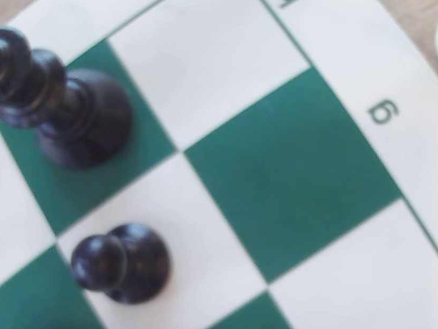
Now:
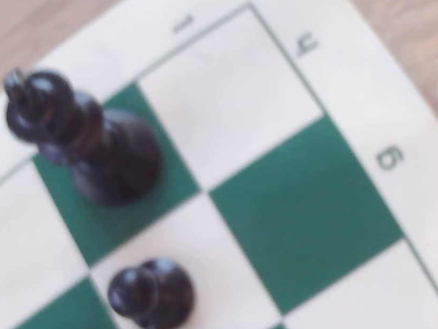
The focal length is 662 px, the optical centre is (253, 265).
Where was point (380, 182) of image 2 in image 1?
[373, 138]
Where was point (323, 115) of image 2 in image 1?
[310, 67]
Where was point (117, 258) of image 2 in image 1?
[85, 225]
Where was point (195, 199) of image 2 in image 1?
[171, 160]
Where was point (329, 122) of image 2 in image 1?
[316, 75]
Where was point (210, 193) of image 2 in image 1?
[186, 152]
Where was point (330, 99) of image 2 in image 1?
[316, 51]
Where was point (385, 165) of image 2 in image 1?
[379, 119]
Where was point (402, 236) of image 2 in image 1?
[399, 195]
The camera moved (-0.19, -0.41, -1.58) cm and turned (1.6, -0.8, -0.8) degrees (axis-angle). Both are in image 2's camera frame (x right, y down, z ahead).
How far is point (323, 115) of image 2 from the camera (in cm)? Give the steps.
In image 1: (310, 67)
Lens distortion: too large to triangulate
Depth by eye ≈ 16.5 cm
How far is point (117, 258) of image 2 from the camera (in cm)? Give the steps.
In image 1: (85, 225)
Lens distortion: too large to triangulate
Depth by eye ≈ 17.1 cm
